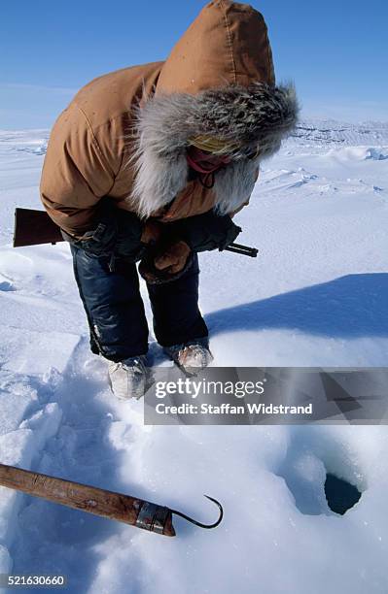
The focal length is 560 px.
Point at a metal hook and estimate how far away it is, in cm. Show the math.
Position in the image: (200, 523)
Endpoints: (172, 512), (223, 512)
Size in the image = 223 - 172 = 51 px
Real size ~ 14.1 cm
Distance from the camera = focal length * real size / size in the image = 560 * 14.1 / 51 = 154.8 cm
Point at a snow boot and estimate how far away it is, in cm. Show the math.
Position in the image: (191, 355)
Endpoints: (168, 355), (212, 355)
Size in the image = 212 - 168 = 44 px
Real size ~ 17.5 cm
Distance from the camera = focal length * real size / size in the image = 560 * 17.5 / 44 = 222.7 cm
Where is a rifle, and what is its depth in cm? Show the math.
Position in the image: (50, 231)
Endpoints: (15, 227), (258, 250)
Size in the image = sqrt((258 - 15)**2 + (250 - 227)**2) = 244 px
Real size ~ 102.4 cm
Distance from the camera = focal length * real size / size in the image = 560 * 102.4 / 244 = 235.0 cm
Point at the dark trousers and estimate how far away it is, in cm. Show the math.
Position in the image: (128, 307)
Endpoints: (79, 290), (206, 327)
Size in the image = sqrt((206 - 79)**2 + (327 - 290)**2) = 132 px
Real size ~ 51.8 cm
Distance from the camera = focal length * real size / size in the image = 560 * 51.8 / 132 = 219.8 cm
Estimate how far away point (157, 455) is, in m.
1.857
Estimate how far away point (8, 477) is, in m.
1.617
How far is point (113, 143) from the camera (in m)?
1.782
